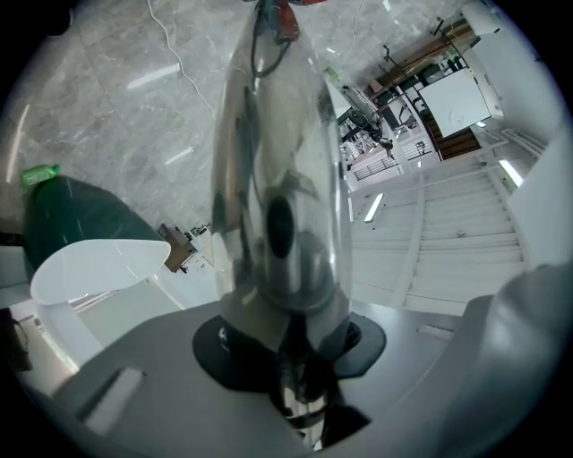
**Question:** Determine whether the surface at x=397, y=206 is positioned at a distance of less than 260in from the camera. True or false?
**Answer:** True.

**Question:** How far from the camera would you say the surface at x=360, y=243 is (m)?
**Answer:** 2.803m, roughly.

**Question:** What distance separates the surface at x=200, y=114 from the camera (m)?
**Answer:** It's about 0.803m away.

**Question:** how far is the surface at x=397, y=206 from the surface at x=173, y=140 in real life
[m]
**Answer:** That's roughly 4.229m.

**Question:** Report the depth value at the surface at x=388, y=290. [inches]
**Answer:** It's about 61.6in away.

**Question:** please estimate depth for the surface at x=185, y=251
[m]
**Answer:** About 2.090m.

